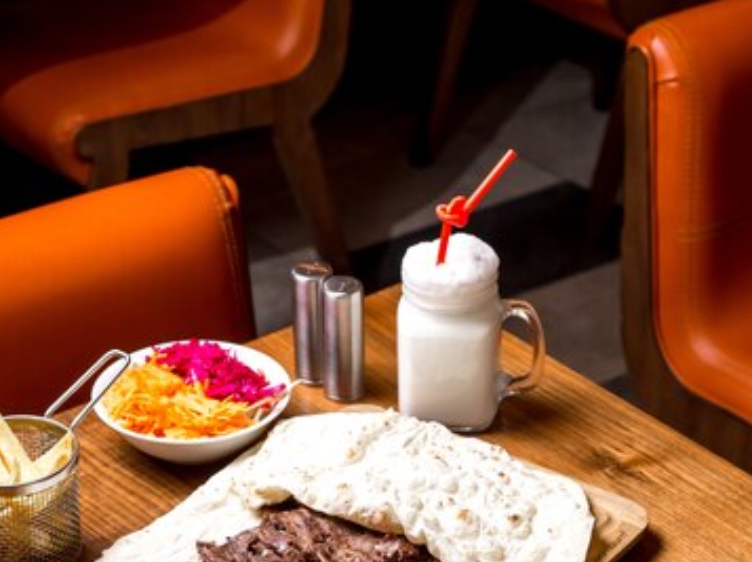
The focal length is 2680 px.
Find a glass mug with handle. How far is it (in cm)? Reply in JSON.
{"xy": [458, 335], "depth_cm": 195.1}
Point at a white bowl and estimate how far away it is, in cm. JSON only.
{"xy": [205, 443], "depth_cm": 194.1}
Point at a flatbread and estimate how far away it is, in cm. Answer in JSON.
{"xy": [376, 489], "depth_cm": 182.9}
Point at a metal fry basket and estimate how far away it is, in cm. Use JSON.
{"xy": [24, 510], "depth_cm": 182.2}
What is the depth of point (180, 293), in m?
2.243
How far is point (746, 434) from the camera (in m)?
2.485
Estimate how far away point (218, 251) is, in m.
2.255
